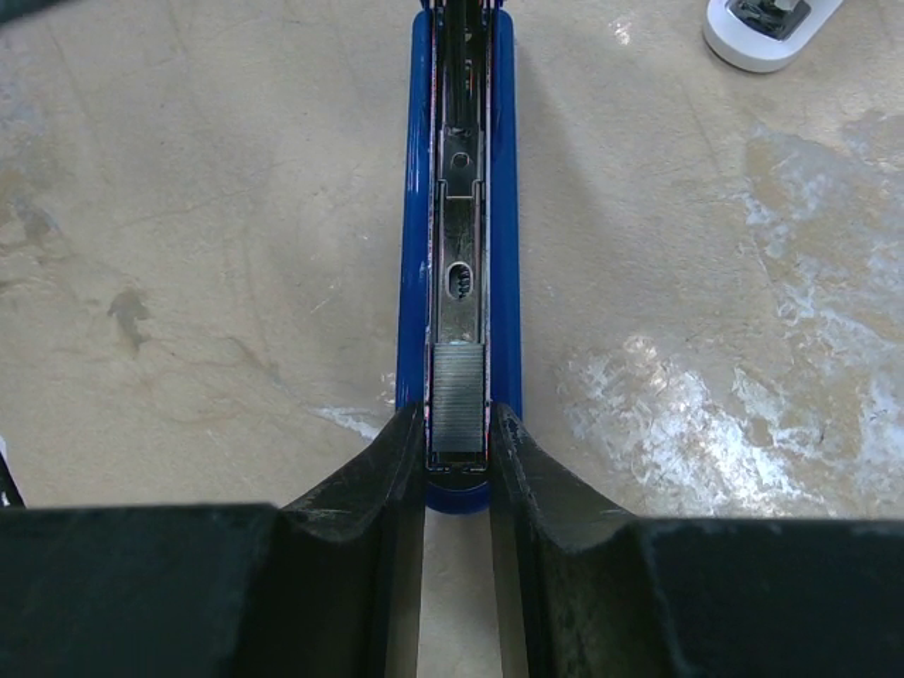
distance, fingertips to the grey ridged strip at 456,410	1.7 centimeters
